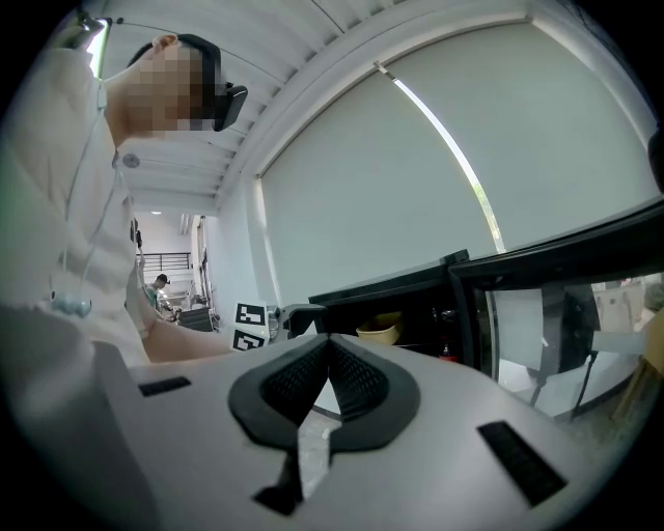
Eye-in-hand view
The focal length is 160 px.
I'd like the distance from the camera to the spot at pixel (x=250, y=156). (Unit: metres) The camera is 1.539 metres from the spot at pixel (x=250, y=156).
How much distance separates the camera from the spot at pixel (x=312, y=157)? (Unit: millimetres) It's 1209 millimetres away.
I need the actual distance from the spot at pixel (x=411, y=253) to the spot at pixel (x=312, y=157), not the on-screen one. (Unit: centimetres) Roughly 112.4 centimetres.
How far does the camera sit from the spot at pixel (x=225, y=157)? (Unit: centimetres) Roughly 160.6 centimetres.
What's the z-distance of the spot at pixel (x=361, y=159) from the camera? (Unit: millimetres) 944 millimetres from the camera.
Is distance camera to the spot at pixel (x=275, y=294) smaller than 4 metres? Yes
